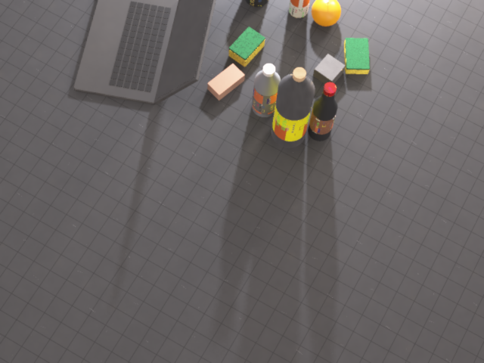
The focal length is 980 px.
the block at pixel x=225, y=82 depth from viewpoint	8.4 feet.
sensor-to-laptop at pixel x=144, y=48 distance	8.5 feet.
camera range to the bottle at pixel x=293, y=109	7.6 feet.
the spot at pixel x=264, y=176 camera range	8.2 feet.
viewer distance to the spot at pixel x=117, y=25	8.6 feet.
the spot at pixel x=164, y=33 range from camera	8.6 feet.
